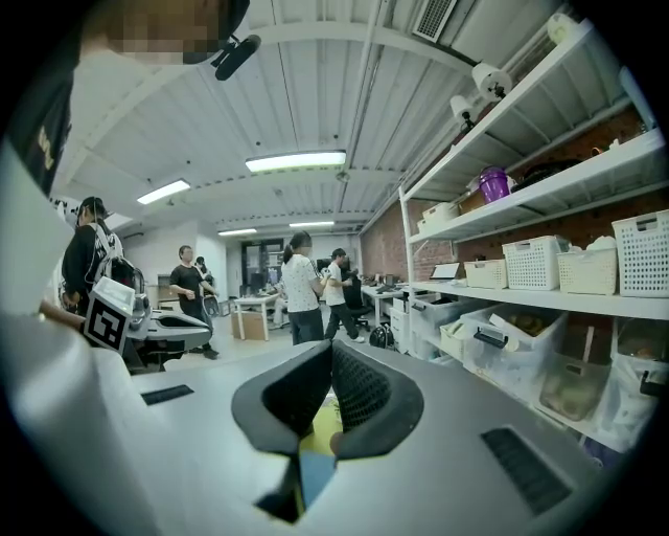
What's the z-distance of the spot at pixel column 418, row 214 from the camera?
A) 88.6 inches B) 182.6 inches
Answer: A)
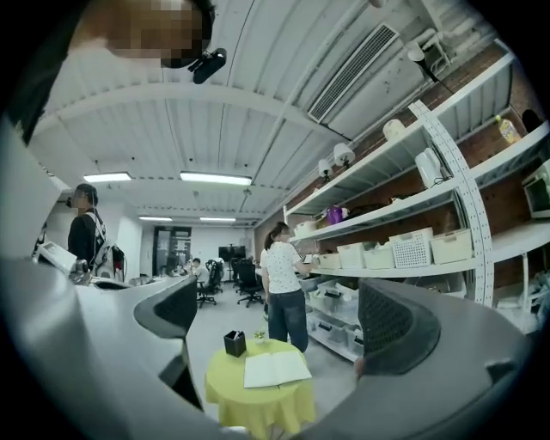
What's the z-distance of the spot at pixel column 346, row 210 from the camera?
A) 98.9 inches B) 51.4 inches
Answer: B)
